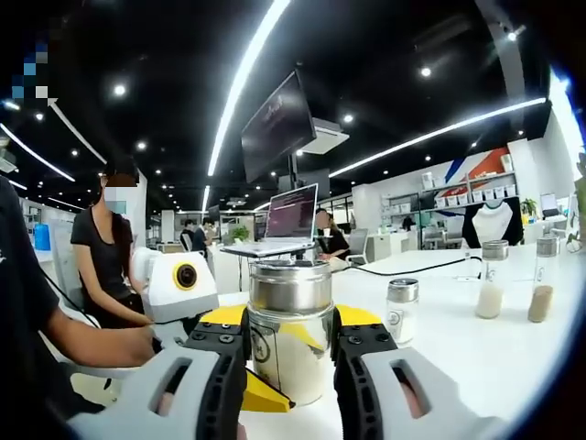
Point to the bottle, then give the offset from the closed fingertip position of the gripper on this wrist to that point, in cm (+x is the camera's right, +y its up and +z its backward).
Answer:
(291, 345), offset (-1.1, -0.7, 4.6)

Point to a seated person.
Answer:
[105,260]

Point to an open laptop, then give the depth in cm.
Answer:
(290, 222), 84.5 cm

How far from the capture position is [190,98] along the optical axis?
2.23 meters

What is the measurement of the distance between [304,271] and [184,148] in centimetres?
457.3

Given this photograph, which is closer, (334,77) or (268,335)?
(268,335)

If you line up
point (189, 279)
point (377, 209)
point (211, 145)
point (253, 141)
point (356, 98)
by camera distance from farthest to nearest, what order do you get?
1. point (377, 209)
2. point (211, 145)
3. point (356, 98)
4. point (253, 141)
5. point (189, 279)

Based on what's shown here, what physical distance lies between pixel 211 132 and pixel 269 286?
3.92 m

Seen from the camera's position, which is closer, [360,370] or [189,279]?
[360,370]

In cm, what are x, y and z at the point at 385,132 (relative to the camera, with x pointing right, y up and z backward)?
(204.8, 188.4, -351.7)

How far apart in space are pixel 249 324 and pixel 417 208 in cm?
400.5

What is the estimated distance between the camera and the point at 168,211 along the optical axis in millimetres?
5520

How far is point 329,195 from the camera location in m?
1.97

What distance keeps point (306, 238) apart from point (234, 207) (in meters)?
5.59

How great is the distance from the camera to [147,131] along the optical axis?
2.68 metres

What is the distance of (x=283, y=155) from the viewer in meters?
0.78

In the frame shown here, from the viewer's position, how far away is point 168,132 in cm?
293.5

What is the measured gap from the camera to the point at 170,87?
1876 millimetres

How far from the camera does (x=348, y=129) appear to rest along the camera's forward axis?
11.640 ft

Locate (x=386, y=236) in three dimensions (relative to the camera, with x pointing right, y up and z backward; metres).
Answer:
(1.699, -0.291, -3.134)
